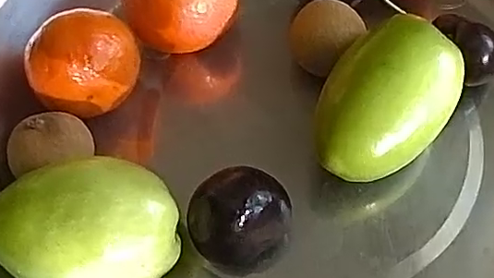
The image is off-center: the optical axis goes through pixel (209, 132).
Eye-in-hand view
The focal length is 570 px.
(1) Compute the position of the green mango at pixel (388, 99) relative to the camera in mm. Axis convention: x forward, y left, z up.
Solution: (148, -45, 18)
